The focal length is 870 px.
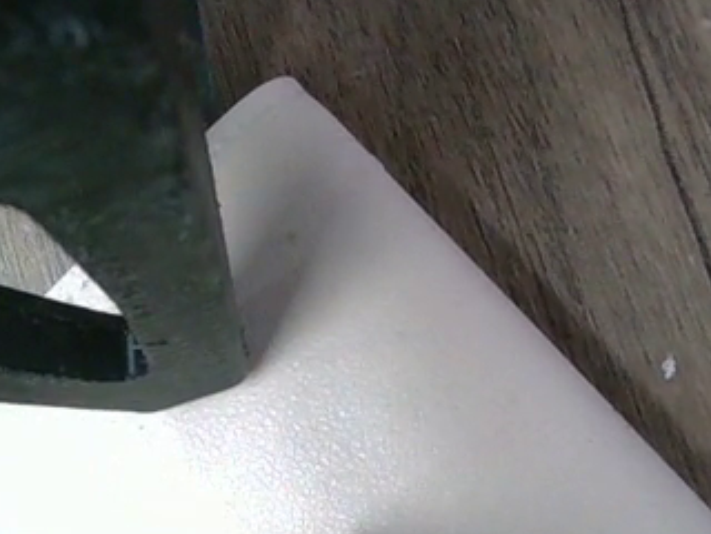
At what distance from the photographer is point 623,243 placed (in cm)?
11.5

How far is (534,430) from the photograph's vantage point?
101 millimetres

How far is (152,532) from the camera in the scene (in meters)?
0.106

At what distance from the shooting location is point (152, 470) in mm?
107

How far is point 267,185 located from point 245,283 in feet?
0.041

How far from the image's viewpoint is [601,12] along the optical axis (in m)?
0.118

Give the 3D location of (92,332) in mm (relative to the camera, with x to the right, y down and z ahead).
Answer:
(-28, 7, 92)

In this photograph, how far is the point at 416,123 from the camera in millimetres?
121

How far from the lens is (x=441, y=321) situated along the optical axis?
10.4 cm

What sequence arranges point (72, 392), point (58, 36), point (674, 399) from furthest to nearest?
point (674, 399) → point (72, 392) → point (58, 36)

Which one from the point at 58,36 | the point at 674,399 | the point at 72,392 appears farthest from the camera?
the point at 674,399

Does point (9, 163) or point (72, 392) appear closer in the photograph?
point (9, 163)

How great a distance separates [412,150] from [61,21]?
89mm

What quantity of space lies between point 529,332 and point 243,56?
2.23 inches

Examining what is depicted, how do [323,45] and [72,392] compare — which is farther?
[323,45]

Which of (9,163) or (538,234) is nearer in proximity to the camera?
(9,163)

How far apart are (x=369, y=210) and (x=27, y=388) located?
46mm

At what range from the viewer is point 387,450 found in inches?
3.98

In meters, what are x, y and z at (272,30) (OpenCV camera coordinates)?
(-0.012, -0.034, 0.125)

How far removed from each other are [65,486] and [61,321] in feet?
0.105

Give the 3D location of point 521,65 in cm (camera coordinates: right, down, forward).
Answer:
(2.2, -2.7, 11.9)

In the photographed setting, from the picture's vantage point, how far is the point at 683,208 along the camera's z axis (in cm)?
11.4

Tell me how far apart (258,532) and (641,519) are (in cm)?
4.5
